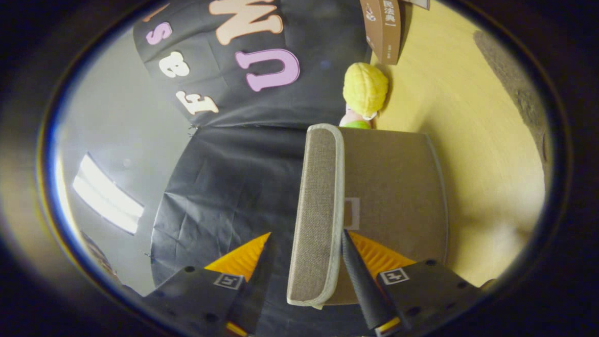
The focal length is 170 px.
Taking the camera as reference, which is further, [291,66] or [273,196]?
[273,196]

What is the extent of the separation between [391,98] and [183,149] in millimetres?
1636

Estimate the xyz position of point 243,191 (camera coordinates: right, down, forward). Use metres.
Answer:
(-0.311, 0.145, 0.886)

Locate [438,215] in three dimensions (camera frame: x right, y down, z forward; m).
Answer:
(0.156, 0.061, 0.134)

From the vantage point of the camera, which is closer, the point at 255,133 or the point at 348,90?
the point at 348,90

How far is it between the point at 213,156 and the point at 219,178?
218 millimetres

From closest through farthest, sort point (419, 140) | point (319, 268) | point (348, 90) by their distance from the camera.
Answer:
point (319, 268) → point (419, 140) → point (348, 90)

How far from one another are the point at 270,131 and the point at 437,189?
104.3cm

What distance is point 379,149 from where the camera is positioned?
0.177 metres

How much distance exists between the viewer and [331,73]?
0.657 metres

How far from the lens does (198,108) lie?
3.328 feet

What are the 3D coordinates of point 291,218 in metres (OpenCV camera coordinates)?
(-0.040, 0.277, 0.777)

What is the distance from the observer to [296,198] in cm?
82.5

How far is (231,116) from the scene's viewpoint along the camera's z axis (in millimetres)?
1084

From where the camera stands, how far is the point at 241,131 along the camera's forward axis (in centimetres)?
112.2

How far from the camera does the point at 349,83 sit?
1.200 feet

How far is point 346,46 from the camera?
0.491 m

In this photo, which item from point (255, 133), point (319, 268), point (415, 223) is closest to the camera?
point (319, 268)

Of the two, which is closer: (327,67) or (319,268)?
(319,268)

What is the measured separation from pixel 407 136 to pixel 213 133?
4.279 feet

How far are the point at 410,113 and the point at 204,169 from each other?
1159 mm

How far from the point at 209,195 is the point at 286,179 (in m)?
0.496

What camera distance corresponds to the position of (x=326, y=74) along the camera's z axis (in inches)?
26.30
